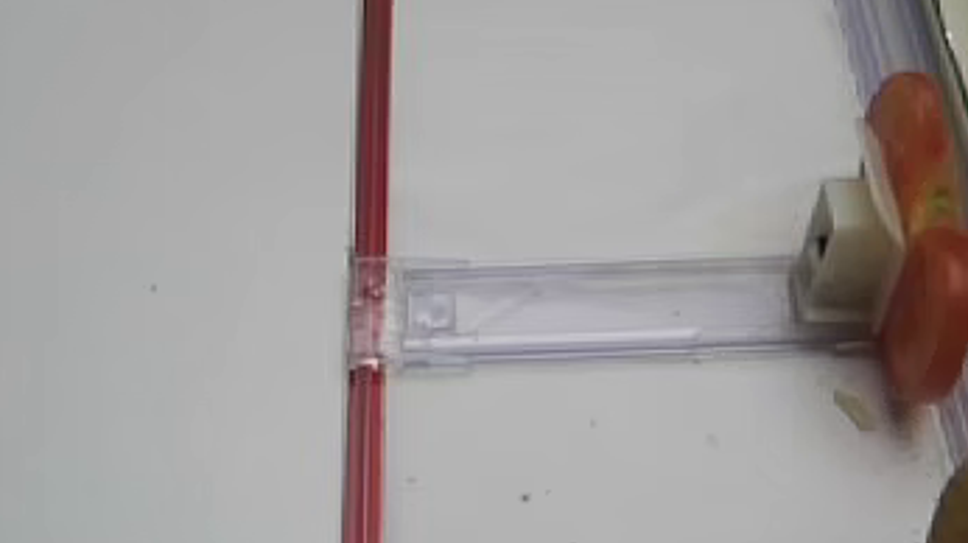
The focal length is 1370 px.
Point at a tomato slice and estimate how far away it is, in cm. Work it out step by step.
Pixel: (921, 337)
Edge pixels: (903, 402), (960, 230)
Apparent size = √((960 - 903)² + (402 - 230)²) = 181 px
Real size ≈ 4.7 cm
Distance = focal length · real size / apparent size = 1370 · 4.7 / 181 = 35.6 cm
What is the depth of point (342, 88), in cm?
46.3
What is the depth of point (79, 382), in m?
0.400
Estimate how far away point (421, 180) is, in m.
0.439
